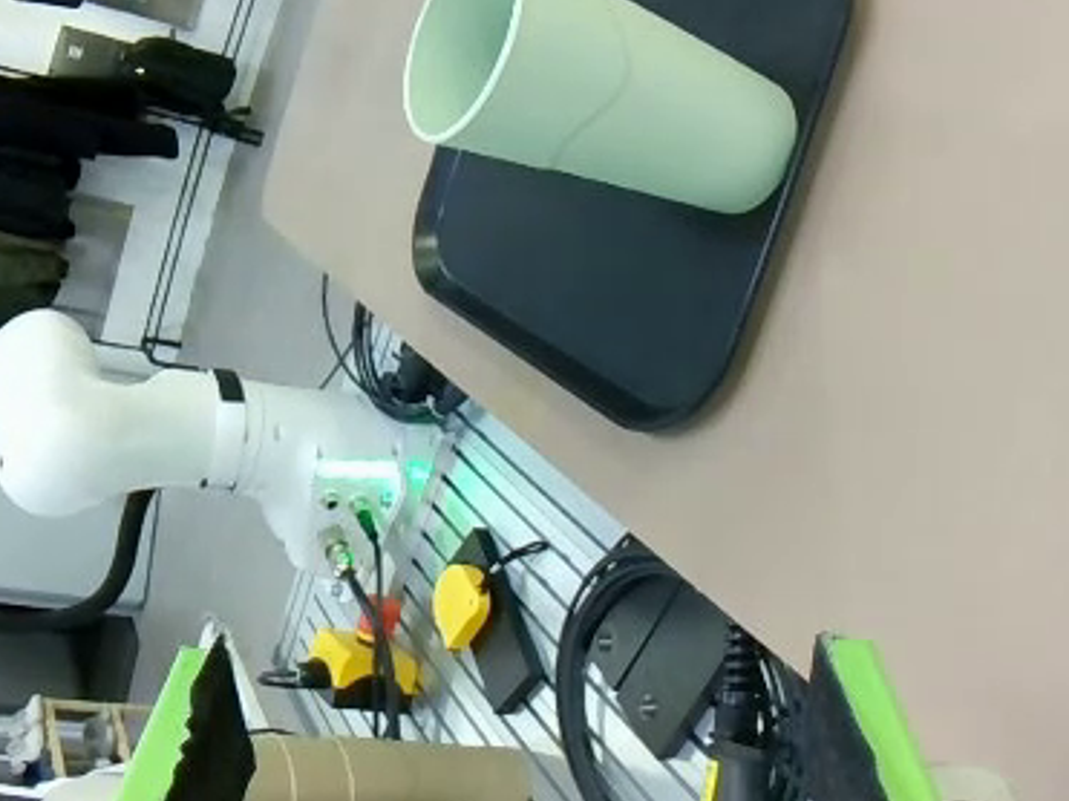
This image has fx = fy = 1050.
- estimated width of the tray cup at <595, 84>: 7.0 cm
